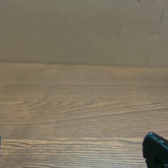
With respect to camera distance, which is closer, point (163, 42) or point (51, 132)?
point (51, 132)

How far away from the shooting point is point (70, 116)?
35.2 centimetres

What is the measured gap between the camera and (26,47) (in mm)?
563

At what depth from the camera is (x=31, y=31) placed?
53.5 centimetres

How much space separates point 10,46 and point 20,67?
8.9 centimetres

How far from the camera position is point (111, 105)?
407mm

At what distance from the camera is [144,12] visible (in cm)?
55.3

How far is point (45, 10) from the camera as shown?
50.4 cm

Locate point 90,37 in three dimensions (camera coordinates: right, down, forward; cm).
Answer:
(2.5, -17.5, 57.4)

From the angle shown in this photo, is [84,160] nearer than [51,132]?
Yes

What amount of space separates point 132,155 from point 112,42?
0.427m

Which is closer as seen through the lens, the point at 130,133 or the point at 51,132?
the point at 51,132

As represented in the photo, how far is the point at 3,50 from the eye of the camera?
55.8 centimetres

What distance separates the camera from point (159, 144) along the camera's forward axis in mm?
82

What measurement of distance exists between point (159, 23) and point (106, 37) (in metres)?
0.203

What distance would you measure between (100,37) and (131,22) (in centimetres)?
12.5

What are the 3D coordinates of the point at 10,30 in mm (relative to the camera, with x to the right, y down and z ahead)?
(-265, -192, 523)
